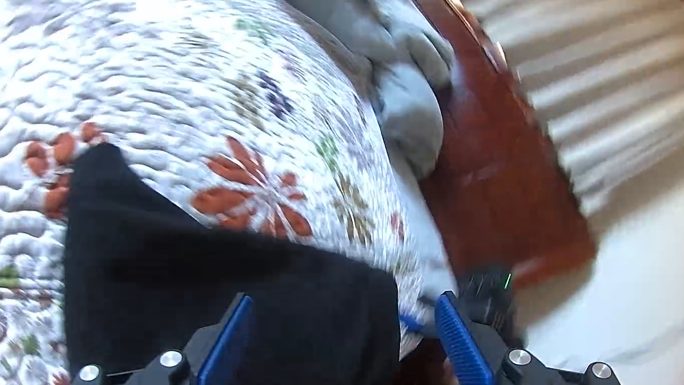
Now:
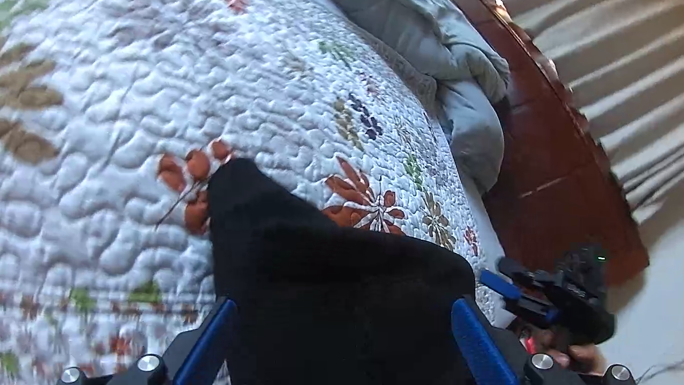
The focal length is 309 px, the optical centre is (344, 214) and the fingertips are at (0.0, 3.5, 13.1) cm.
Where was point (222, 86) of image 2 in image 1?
[105, 66]
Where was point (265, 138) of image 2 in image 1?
[140, 118]
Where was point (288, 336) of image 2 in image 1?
[128, 325]
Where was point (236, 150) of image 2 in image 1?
[106, 131]
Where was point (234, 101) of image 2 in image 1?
[114, 81]
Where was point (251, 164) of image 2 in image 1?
[115, 147]
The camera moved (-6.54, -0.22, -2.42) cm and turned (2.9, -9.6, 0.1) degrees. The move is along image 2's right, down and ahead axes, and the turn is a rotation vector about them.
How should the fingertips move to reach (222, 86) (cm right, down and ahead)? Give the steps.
Match in image 1: (105, 66)
Lens distortion: too large to triangulate
Estimated depth ≈ 24.9 cm
Right of the camera ≈ -11.2 cm
Down from the camera ≈ -11.8 cm
Offset = (right, down, depth) - fingertips = (-11.2, -11.8, 24.9) - (0.0, 3.5, 13.1) = (-11.2, -15.3, 11.8) cm
Between the fingers? no
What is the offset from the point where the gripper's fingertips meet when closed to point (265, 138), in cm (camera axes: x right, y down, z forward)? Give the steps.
Match in image 1: (140, 118)
Lens distortion: too large to triangulate
Estimated depth ≈ 26.6 cm
Right of the camera ≈ -7.2 cm
Down from the camera ≈ -6.9 cm
Offset = (right, down, depth) - fingertips = (-7.2, -6.9, 26.6) - (0.0, 3.5, 13.1) = (-7.2, -10.4, 13.5) cm
Between the fingers? no
